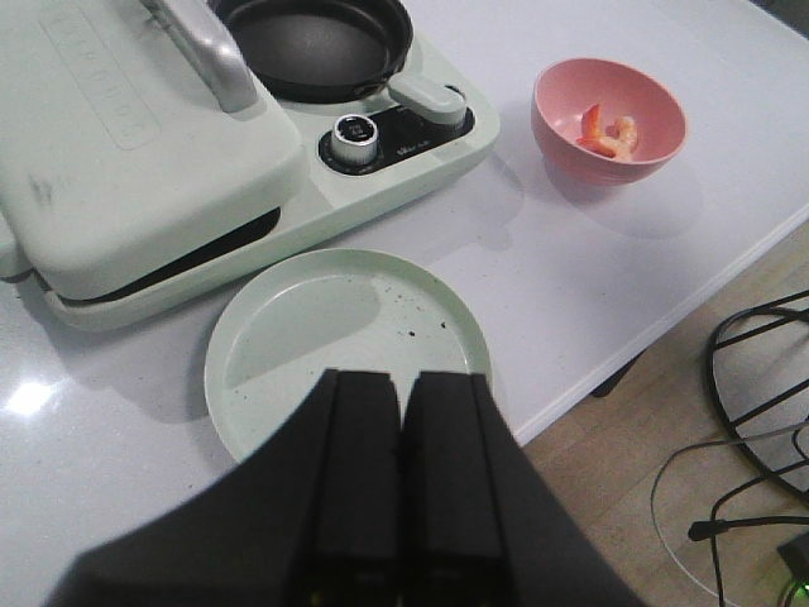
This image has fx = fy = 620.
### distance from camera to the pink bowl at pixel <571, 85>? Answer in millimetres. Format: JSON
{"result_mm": 572}

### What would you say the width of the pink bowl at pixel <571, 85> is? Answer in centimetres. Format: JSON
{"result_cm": 13.5}

